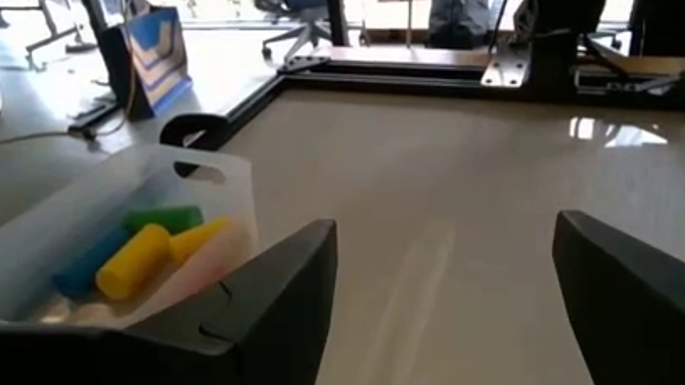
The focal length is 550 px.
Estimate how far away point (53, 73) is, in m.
3.585
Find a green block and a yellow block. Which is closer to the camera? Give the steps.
Green block: pixel (180, 217), depth ≈ 46.1 cm
Yellow block: pixel (140, 258), depth ≈ 41.7 cm
Comparison: 41.7 < 46.1
Answer: yellow block
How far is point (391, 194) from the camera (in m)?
0.524
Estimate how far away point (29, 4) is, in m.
3.999
